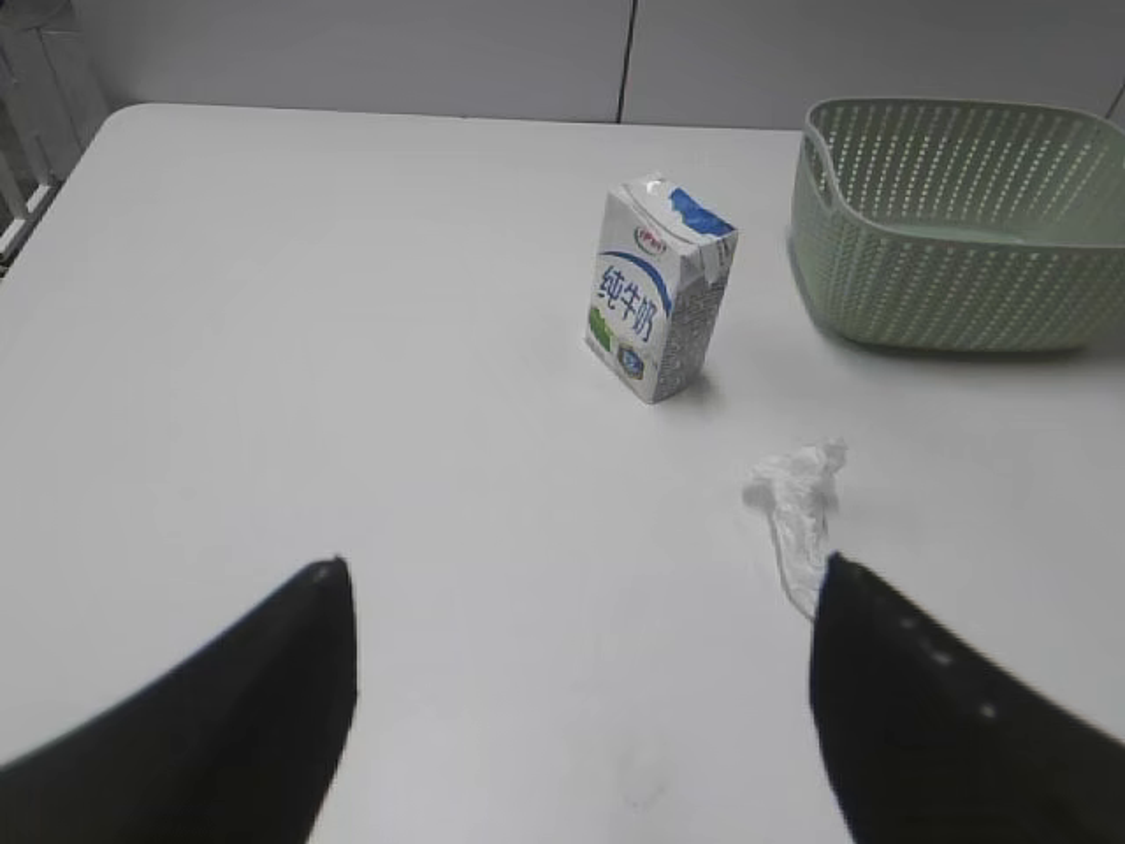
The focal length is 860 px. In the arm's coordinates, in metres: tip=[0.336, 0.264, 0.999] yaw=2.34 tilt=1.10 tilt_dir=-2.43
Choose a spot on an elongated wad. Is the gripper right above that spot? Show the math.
Elongated wad: pixel (800, 502)
Going straight down, the gripper lands: below the image
Gap right in the image ≈ 0.146 m
Gap up in the image ≈ 0.201 m
Image right, in the arm's axes = (cos(yaw), sin(yaw)) = (cos(2.34), sin(2.34)) = (-0.696, 0.718)
Image up, in the arm's axes = (-sin(yaw), cos(yaw)) = (-0.718, -0.696)
Move = gap right × image right + gap up × image up = 0.146 × (-0.696, 0.718) + 0.201 × (-0.718, -0.696) = (-0.246, -0.035) m
New position = tip + move = (0.336, 0.264) + (-0.246, -0.035) = (0.090, 0.229) m
Distance to move = √((-0.246)² + (-0.035)²) = 0.248 m
Lined up (within 0.02 m)? 0.248 ≥ 0.02, so no
